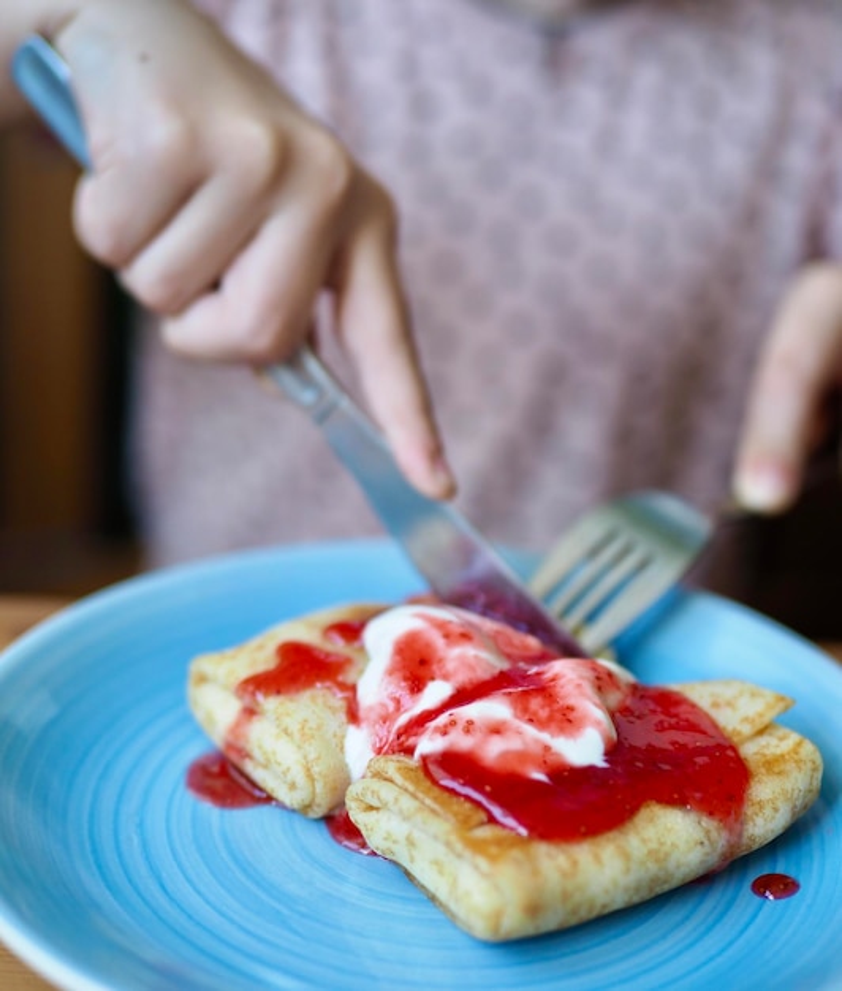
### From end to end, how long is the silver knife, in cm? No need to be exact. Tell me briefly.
22 cm.

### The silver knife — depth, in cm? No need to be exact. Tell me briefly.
It's about 46 cm away.

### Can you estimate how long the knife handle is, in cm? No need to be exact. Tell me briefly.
Somewhere around 13 cm.

